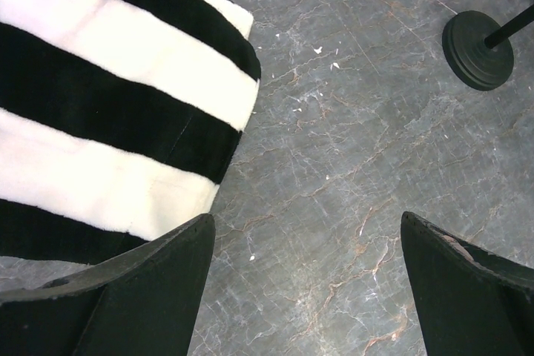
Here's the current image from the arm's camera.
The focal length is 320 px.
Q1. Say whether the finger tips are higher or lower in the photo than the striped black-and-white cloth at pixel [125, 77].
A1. lower

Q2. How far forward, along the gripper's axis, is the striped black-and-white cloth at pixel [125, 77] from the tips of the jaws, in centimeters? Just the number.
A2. 13.4

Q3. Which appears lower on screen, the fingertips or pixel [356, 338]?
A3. pixel [356, 338]

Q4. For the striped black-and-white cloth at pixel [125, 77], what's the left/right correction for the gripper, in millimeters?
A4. left by 138

